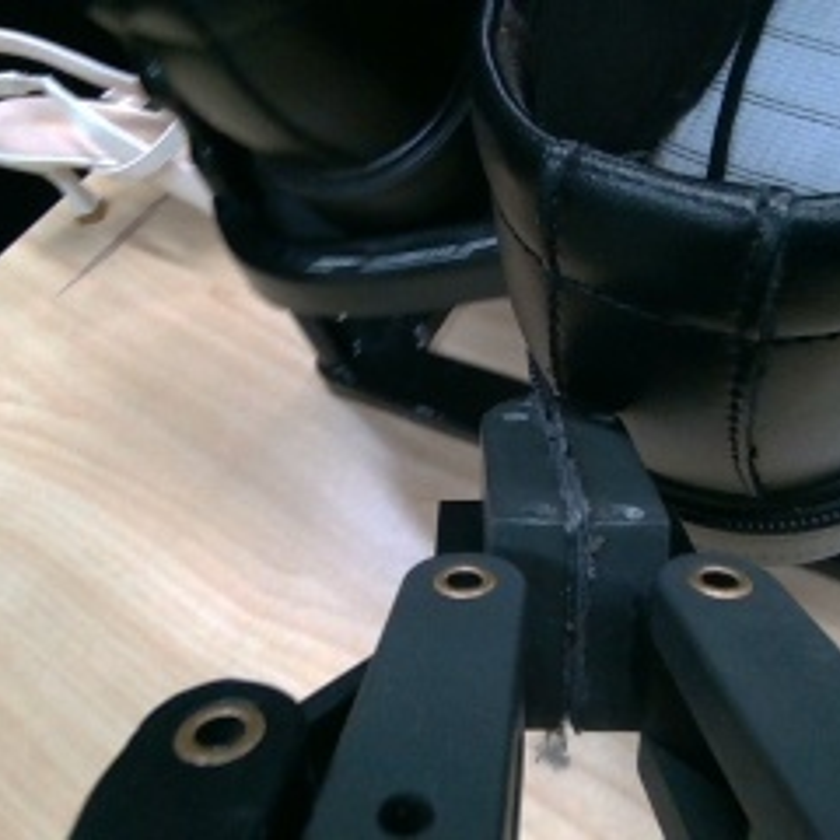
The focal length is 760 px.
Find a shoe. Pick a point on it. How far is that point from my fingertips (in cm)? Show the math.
Where the fingertips would meet: at (544, 477), depth ~ 11.2 cm
Shoe: at (57, 134), depth ~ 39.2 cm
Ahead = object depth - fingertip depth = 39.2 - 11.2 = 28.0 cm
Right of the fingertips ~ -23.0 cm
Down from the fingertips ~ -15.8 cm
Straight-line distance = sqrt(ahead**2 + right**2 + down**2) = sqrt(28.0**2 + (-23.0)**2 + (-15.8)**2) = 39.5 cm
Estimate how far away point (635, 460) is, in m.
0.092
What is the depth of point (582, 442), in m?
0.096
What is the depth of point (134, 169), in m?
0.370
